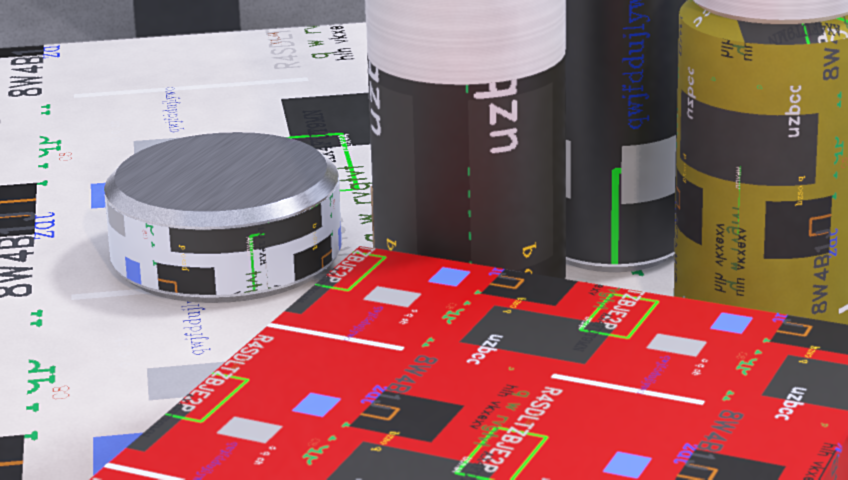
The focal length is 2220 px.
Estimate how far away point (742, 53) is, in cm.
66.3
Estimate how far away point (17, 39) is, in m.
3.326
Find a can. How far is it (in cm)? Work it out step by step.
Pixel: (223, 216)
Edges: (107, 227), (340, 207)
Size in pixels = sqrt((340 - 107)^2 + (227 - 207)^2) = 234 px
Actual size ≈ 8.4 cm
Depth = focal length * actual size / size in pixels = 2220 * 8.4 / 234 = 79.7 cm
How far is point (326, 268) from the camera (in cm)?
80.9
